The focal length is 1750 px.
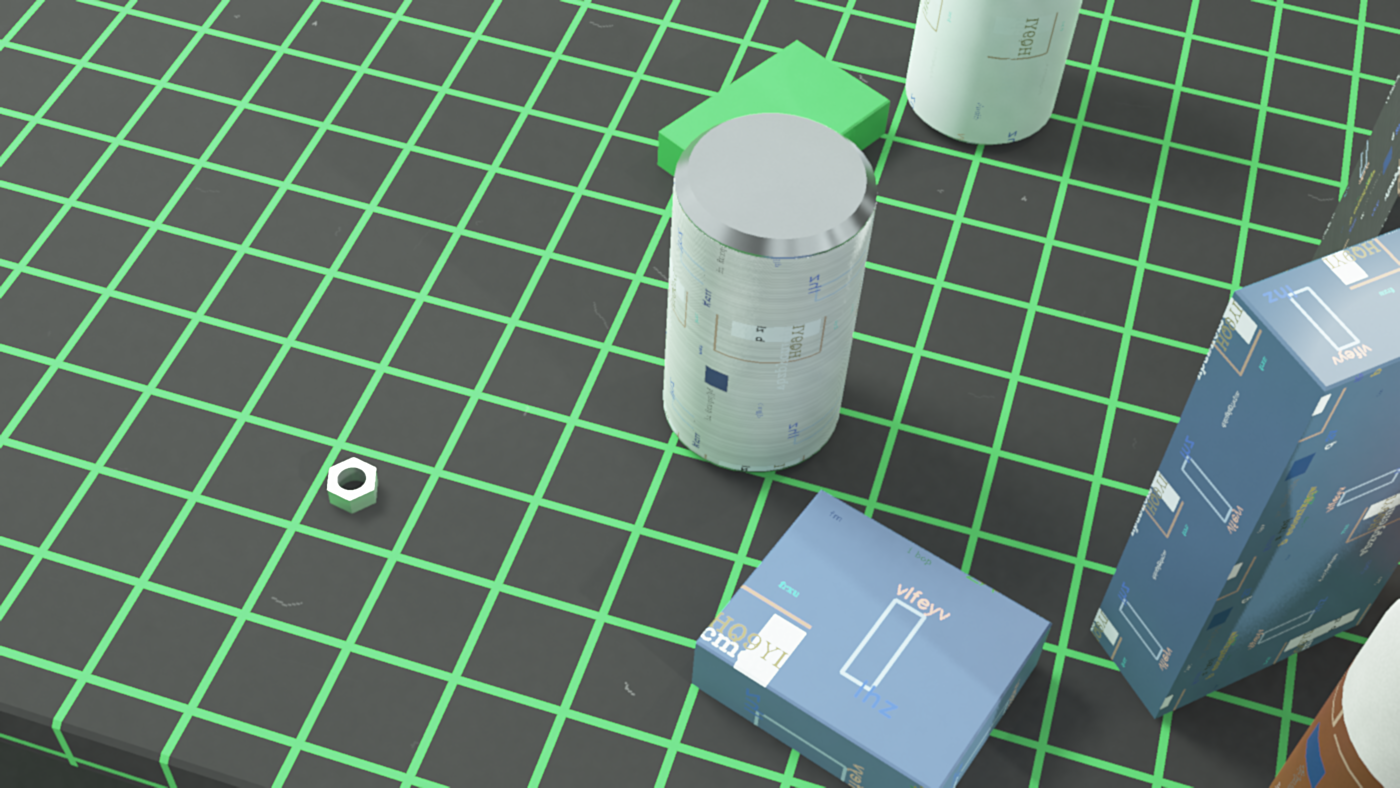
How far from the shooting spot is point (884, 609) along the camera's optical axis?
573 millimetres

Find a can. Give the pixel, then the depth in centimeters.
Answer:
(764, 288), 55.8 centimeters

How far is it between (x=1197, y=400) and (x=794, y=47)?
12.50 inches

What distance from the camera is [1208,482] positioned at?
50.9cm

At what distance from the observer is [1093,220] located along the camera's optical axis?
2.396ft

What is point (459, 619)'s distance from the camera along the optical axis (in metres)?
0.595

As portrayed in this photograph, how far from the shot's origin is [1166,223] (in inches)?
28.79

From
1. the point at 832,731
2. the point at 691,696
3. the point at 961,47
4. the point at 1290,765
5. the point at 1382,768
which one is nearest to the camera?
the point at 1382,768

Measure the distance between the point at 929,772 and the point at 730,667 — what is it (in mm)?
71

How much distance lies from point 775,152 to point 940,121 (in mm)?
197

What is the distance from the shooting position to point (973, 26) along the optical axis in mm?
703

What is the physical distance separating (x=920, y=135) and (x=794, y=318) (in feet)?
0.712

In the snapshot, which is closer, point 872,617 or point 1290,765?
point 1290,765

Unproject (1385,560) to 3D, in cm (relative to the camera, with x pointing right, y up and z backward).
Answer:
(22.4, -5.4, -57.2)

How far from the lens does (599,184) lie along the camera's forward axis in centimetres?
73.0

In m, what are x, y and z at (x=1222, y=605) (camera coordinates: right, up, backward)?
(0.159, -0.064, -0.531)

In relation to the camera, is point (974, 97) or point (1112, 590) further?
point (974, 97)

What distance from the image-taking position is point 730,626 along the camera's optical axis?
1.857 feet
